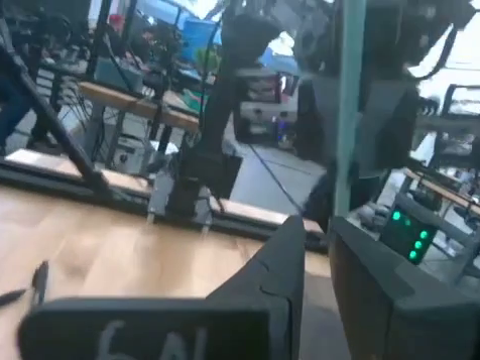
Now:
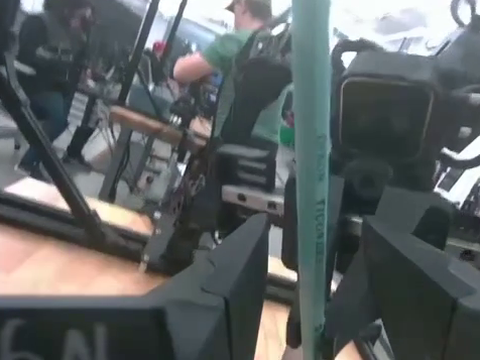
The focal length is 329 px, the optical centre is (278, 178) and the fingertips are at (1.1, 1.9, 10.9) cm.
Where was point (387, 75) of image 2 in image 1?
[368, 1]
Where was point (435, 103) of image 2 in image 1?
[403, 16]
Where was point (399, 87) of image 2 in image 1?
[378, 8]
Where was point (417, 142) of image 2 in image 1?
[392, 49]
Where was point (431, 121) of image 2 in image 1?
[401, 33]
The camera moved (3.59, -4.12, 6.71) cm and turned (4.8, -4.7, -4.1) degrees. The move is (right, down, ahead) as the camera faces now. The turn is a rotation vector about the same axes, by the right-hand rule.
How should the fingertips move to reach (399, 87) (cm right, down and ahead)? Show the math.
Same point in image 1: (378, 8)
Lens distortion: too large to triangulate
Estimated depth ≈ 16.2 cm
Right of the camera = (x − centre x) × depth / focal length = (399 − 278) × 16.2 / 329 = 6.0 cm
Down from the camera = (y − centre y) × depth / focal length = (87 − 178) × 16.2 / 329 = -4.5 cm
Offset = (right, down, depth) − fingertips = (6.0, -4.5, 16.2) − (1.1, 1.9, 10.9) = (4.9, -6.4, 5.3) cm
Is that point where the fingertips would close? no
